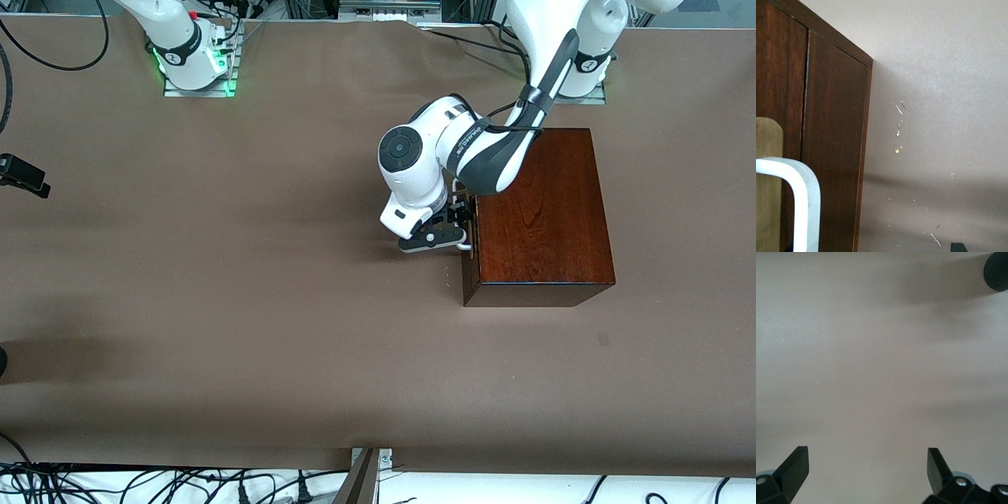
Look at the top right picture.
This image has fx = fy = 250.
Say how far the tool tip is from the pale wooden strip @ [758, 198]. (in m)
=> 0.081 m
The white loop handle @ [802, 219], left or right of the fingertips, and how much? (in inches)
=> 1.3 in to the left
